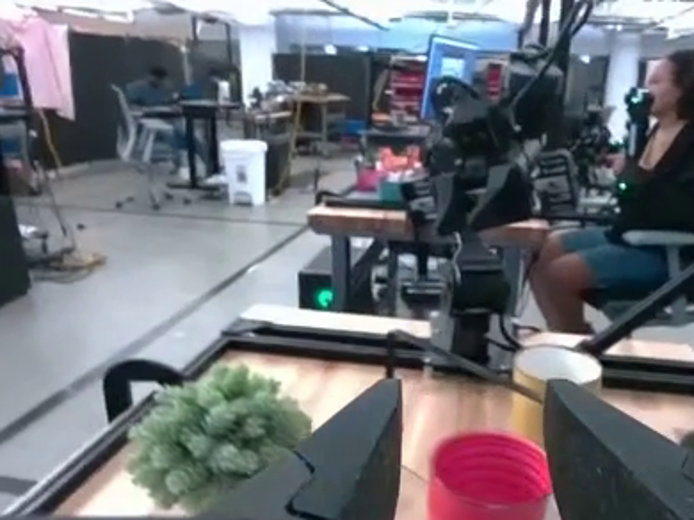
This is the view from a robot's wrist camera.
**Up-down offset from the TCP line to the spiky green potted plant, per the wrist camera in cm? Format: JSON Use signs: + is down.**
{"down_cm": 19.6}

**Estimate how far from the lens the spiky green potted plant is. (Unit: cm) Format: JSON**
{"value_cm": 46.7}

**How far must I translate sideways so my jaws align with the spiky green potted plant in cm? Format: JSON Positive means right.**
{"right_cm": -18.0}

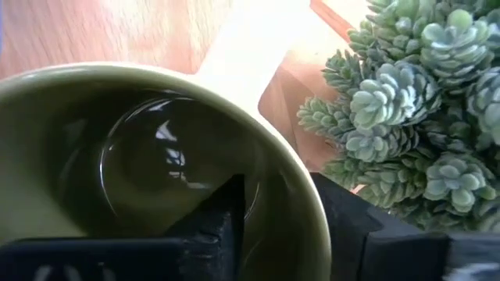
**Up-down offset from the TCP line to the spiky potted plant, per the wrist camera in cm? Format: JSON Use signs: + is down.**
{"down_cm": -5.1}

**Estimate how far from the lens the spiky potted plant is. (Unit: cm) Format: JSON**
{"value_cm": 8.4}

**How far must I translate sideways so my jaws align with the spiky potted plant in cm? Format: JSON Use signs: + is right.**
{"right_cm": 4.9}

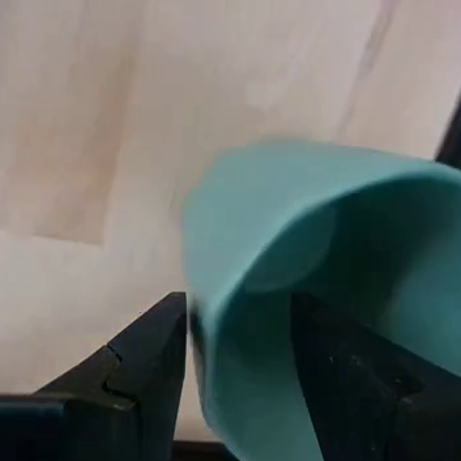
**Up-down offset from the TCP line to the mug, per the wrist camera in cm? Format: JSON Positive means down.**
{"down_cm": -0.9}

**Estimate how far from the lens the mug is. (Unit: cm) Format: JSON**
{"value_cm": 14.4}

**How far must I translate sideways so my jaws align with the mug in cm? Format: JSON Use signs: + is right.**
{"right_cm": 4.5}

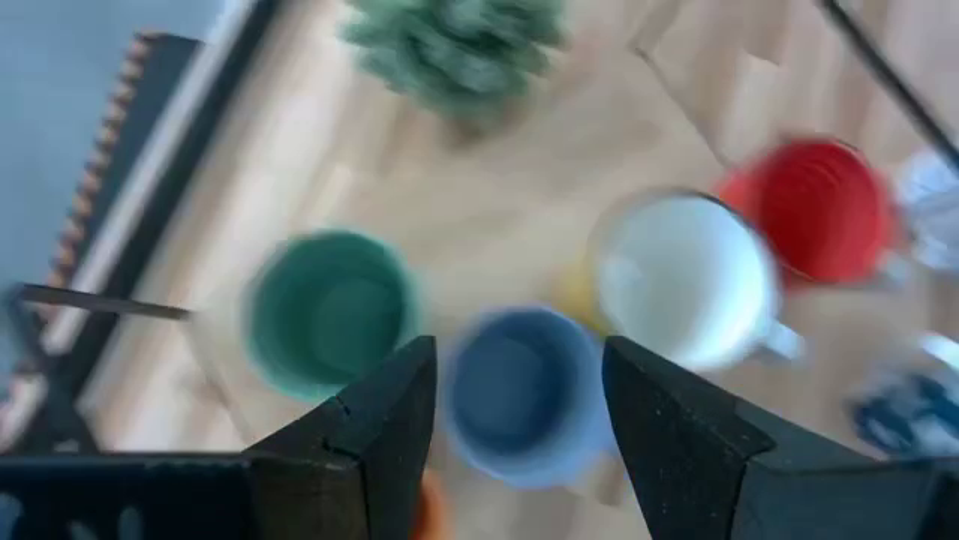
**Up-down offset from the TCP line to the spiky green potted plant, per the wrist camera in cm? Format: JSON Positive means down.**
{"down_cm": -8.2}

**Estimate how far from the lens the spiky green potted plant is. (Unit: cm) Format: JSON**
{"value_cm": 30.7}

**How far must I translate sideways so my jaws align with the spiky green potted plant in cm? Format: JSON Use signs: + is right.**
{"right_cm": -2.9}

